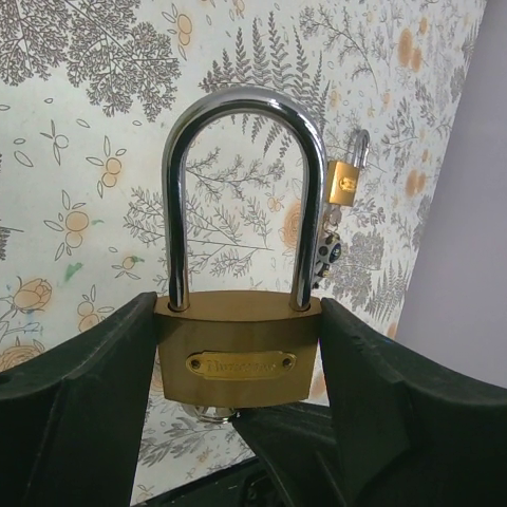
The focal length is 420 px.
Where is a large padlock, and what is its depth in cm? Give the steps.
Pixel: (237, 349)
Opposite edges: (233, 408), (246, 88)
Apparent span = sqrt((246 - 233)**2 + (408 - 88)**2) = 320 px
Actual span ~ 10.1 cm
Depth = focal length * actual span / apparent span = 420 * 10.1 / 320 = 13.3 cm
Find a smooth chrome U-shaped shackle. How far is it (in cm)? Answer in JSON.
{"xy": [230, 100], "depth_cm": 10.8}
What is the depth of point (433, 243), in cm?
68.5
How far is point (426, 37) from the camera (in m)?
0.506
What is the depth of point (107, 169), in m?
0.227
